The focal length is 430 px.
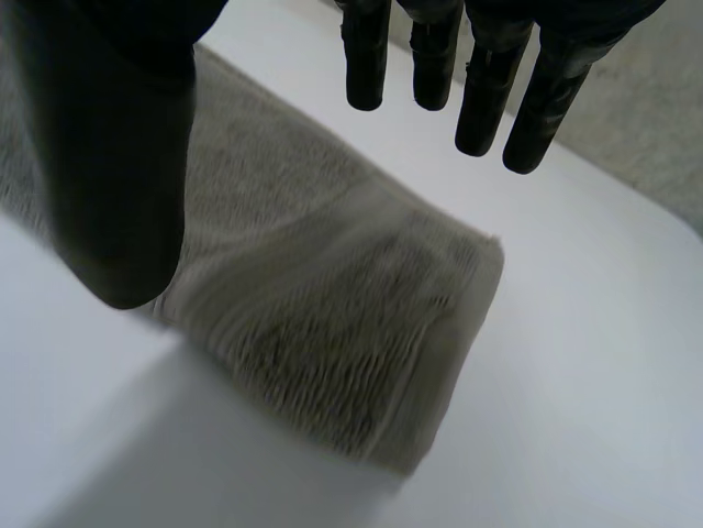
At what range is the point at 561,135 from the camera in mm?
641

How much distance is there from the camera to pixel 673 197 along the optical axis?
61.4cm

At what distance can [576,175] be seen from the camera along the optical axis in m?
0.584

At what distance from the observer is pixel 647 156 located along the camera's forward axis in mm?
607

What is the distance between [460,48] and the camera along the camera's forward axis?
25.58 inches

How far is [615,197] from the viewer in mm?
576

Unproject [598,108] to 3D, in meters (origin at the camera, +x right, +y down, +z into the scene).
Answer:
(0.355, -0.215, 0.608)

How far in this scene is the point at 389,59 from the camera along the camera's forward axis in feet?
2.042

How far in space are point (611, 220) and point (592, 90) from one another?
20.4cm

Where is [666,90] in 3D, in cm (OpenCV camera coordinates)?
(42.0, -22.4, 56.6)

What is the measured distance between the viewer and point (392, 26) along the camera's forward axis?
67.6 cm

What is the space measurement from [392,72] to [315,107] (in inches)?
7.34

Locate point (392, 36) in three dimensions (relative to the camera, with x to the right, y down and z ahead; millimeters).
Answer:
(71, -354, 682)

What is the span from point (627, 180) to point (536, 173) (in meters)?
0.186

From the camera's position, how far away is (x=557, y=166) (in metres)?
0.587
